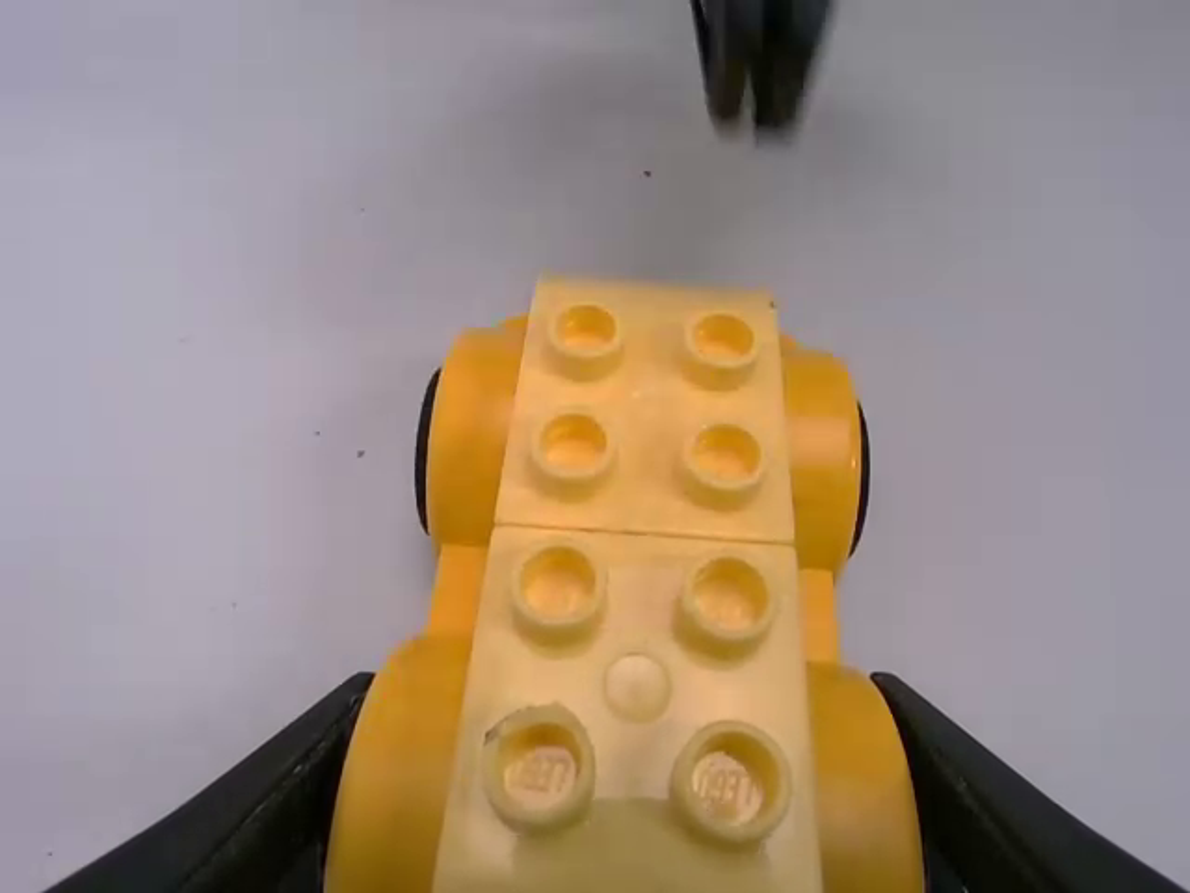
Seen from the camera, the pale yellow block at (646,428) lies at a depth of 8.2 centimetres.
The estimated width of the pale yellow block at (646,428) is 3.1 centimetres.
